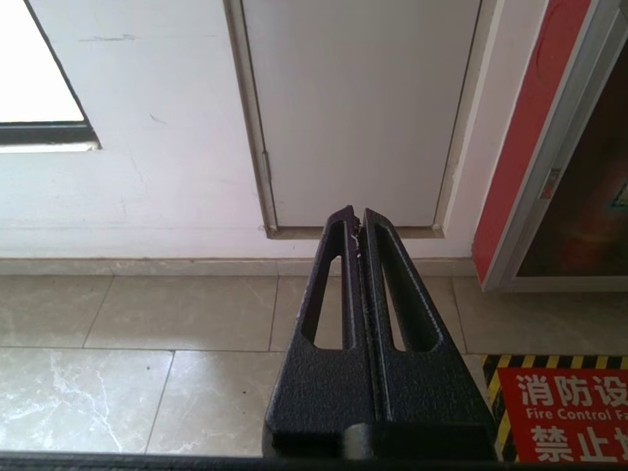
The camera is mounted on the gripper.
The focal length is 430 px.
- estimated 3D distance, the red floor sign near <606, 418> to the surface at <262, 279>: 42.5 in
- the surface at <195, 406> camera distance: 47.4 in
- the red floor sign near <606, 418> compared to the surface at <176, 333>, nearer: the red floor sign near <606, 418>
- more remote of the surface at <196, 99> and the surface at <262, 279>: the surface at <262, 279>
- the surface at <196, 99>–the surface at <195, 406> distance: 32.8 in
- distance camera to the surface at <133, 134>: 43.8 in
